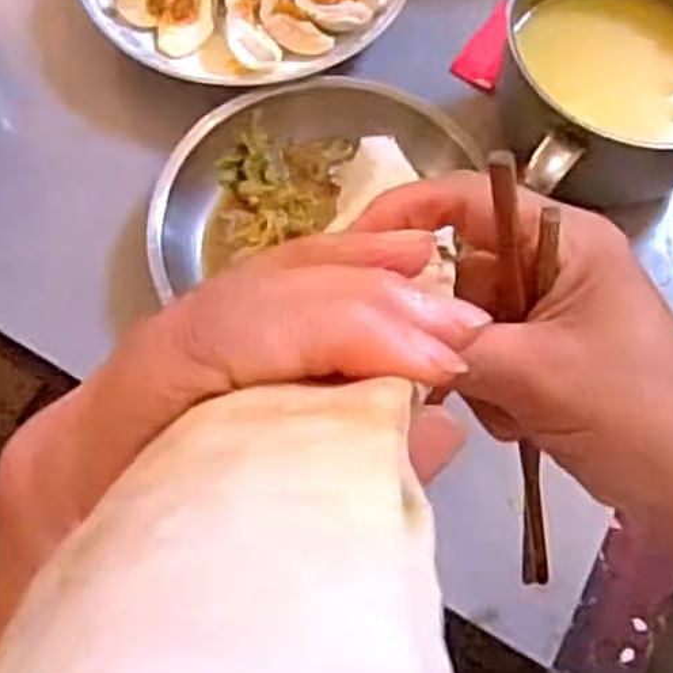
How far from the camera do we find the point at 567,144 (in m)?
0.450

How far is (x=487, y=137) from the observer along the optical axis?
53.8 centimetres

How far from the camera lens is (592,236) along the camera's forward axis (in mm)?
279

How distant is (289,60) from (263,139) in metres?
0.058

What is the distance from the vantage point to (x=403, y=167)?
1.154 feet

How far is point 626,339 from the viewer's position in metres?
0.272

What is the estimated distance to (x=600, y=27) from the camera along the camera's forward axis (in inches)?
19.24

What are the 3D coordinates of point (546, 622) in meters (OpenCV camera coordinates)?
(0.100, 0.132, 0.458)

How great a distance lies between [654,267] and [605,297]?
278 millimetres

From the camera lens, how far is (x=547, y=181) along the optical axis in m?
0.454

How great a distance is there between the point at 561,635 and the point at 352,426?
1.162 feet

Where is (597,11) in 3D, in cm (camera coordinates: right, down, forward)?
(14.7, -18.2, 48.7)

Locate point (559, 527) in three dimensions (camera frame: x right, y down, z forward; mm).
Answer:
(109, 90, 463)

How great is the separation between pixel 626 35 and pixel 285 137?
0.203m

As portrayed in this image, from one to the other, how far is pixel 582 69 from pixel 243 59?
0.203 meters

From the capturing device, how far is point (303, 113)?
0.527 meters

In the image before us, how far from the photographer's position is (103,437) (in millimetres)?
163
